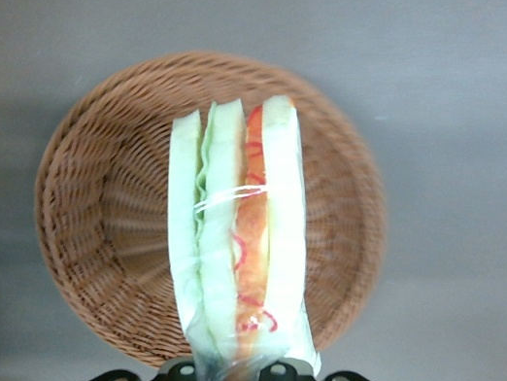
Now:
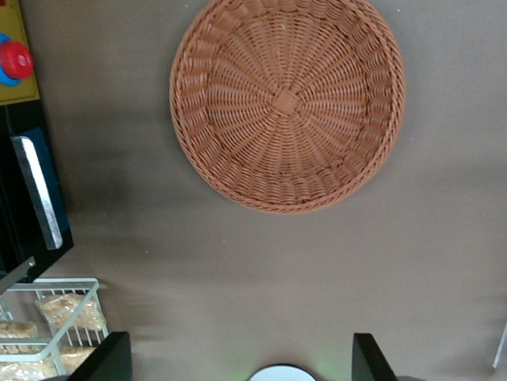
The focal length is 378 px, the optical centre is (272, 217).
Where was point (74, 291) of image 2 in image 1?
out of view
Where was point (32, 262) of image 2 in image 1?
out of view
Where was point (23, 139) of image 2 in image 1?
out of view
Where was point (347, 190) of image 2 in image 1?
hidden
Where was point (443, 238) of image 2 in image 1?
out of view
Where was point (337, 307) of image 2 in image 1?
out of view
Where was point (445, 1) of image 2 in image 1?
[444, 111]
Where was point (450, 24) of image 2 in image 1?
[449, 142]
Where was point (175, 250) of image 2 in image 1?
out of view
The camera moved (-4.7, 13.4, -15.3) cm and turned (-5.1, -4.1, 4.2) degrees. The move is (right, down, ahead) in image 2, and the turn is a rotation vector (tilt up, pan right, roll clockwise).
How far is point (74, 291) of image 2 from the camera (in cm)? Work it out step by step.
In image 1: out of view, so can't triangulate
Estimated depth ≈ 66.6 cm
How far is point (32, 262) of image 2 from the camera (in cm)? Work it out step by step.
In image 1: out of view, so can't triangulate
Estimated depth ≈ 50.4 cm
